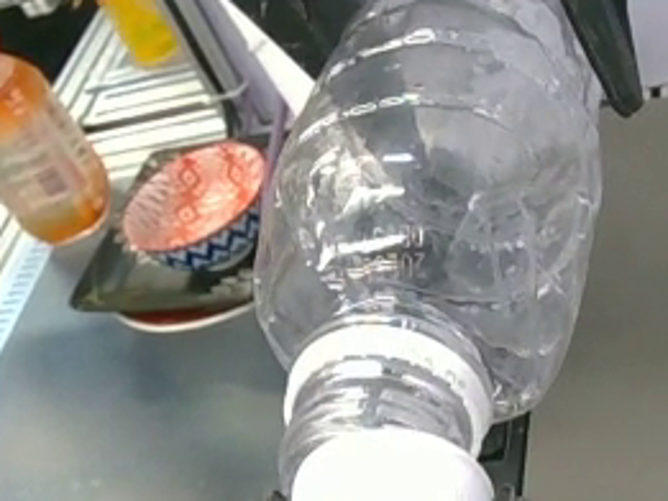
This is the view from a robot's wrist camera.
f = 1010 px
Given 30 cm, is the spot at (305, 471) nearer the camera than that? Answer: Yes
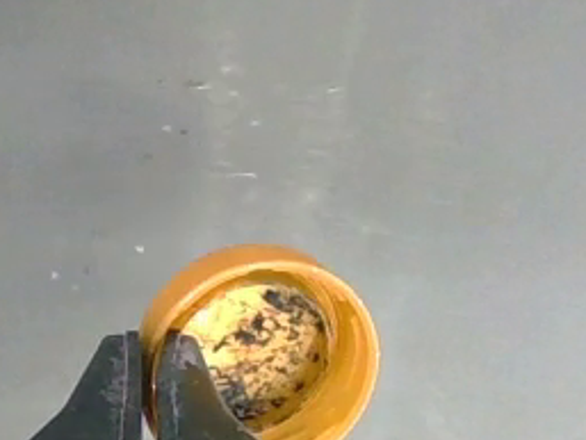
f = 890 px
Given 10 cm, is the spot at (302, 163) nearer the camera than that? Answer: No
